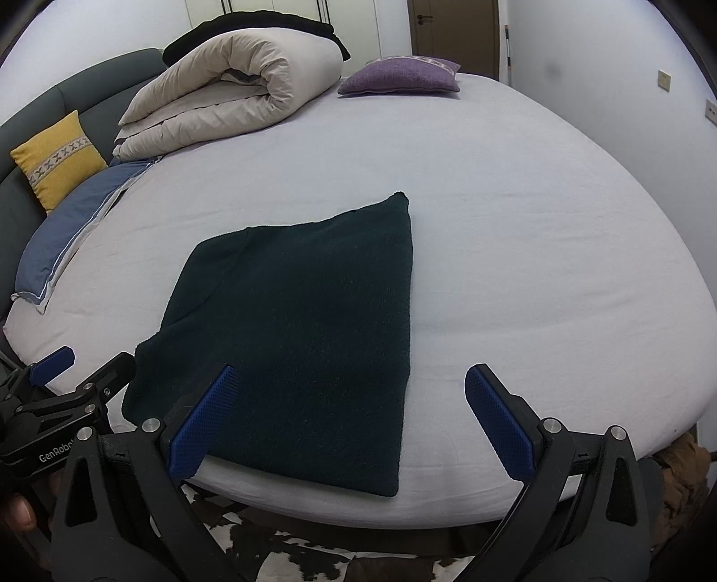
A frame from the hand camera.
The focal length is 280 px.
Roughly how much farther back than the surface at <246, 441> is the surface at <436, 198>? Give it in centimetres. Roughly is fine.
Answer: About 19 centimetres further away.
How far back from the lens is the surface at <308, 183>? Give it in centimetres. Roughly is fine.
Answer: The camera is 43 centimetres from the surface at <308, 183>.
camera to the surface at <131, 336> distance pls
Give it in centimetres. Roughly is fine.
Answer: 28 centimetres or so.
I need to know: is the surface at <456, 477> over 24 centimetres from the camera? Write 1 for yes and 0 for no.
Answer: 0
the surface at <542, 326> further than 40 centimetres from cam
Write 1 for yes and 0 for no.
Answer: 0
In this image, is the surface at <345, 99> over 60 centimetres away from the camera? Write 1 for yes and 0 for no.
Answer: 1
